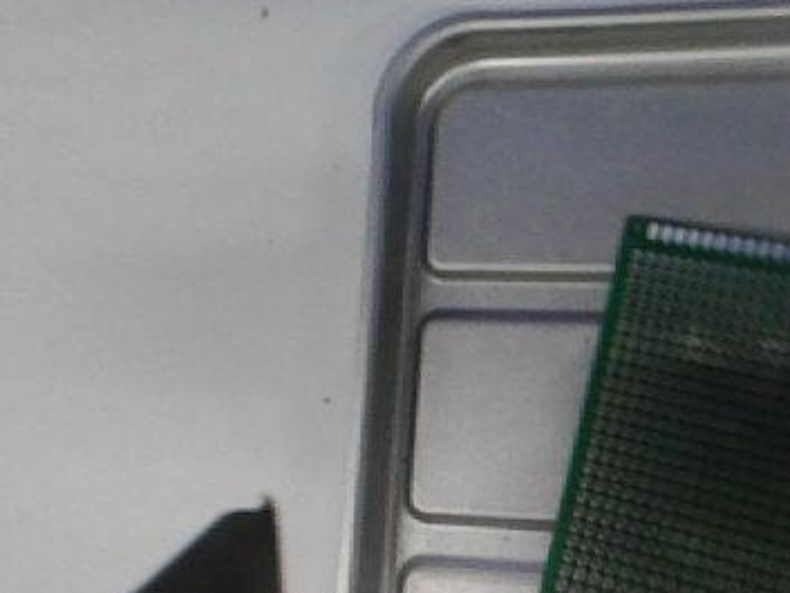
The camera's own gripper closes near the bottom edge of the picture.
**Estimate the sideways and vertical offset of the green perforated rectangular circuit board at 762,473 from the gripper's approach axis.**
0.036 metres to the right, then 0.027 metres down

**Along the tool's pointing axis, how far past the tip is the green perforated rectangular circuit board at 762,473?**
approximately 0.068 metres

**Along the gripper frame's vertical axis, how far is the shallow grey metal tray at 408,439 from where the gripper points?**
0.029 metres down

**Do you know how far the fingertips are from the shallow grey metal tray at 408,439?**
approximately 0.092 metres

